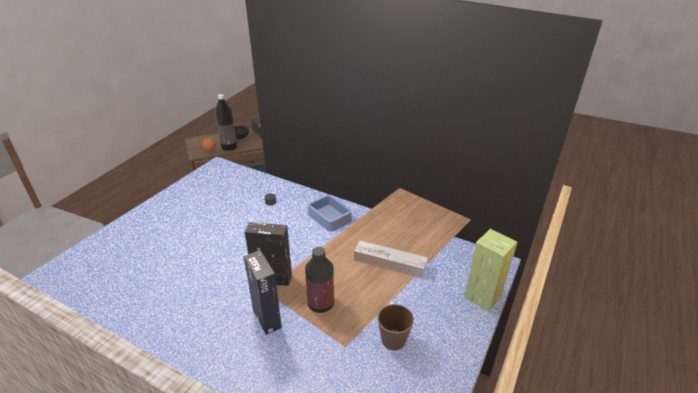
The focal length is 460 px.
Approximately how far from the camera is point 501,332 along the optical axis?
71.47 inches

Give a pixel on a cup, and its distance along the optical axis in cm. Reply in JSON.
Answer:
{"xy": [395, 322], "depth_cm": 105.1}

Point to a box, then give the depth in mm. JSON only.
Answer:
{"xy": [271, 248], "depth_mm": 1109}

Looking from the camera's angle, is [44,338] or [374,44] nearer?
[44,338]

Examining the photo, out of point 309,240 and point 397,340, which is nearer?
point 397,340

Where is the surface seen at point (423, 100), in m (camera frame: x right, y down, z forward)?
(0.240, -0.310, 1.466)

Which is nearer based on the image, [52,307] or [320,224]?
[52,307]

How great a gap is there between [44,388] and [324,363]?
20.52 inches

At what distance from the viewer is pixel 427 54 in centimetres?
138.4

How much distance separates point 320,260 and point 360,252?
218 millimetres

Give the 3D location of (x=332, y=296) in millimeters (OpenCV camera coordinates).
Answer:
(-40, 240, 1098)

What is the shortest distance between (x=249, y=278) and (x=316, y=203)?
0.444m

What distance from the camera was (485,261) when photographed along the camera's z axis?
1.045 meters

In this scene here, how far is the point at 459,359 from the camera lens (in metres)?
1.000

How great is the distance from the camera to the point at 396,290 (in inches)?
45.95

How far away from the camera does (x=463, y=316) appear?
1097 millimetres

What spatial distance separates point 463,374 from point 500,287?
0.779 feet

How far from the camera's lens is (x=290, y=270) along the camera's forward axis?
118.1 cm

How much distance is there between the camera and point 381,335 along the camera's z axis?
3.302ft
